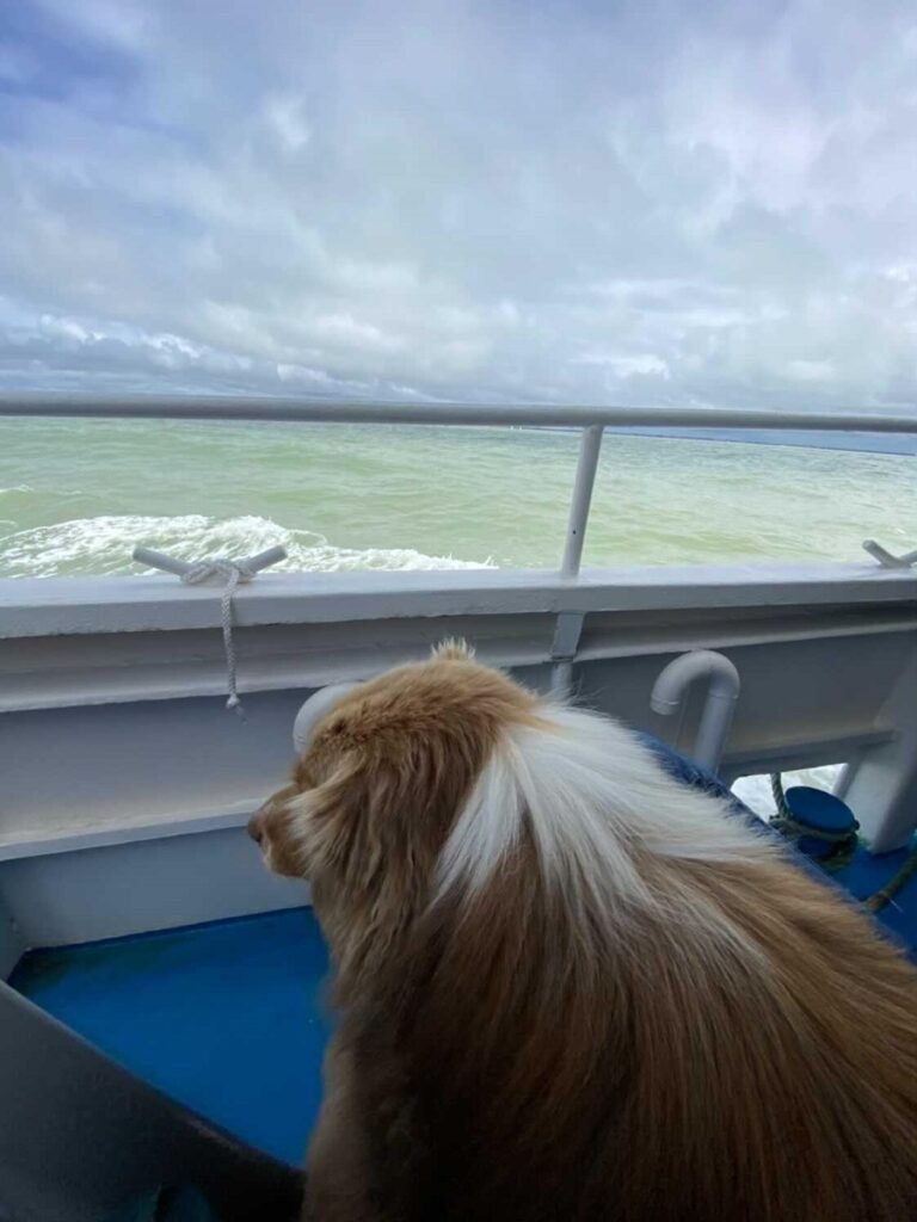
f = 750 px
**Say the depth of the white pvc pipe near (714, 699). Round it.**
about 50 inches

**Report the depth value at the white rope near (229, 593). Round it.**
about 40 inches

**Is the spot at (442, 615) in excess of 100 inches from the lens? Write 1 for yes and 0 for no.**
0

